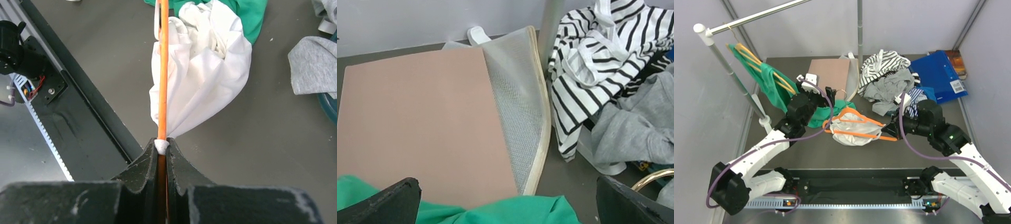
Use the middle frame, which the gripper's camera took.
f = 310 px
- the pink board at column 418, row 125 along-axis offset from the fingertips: 22.8 cm.
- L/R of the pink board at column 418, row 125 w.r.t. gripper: Left.
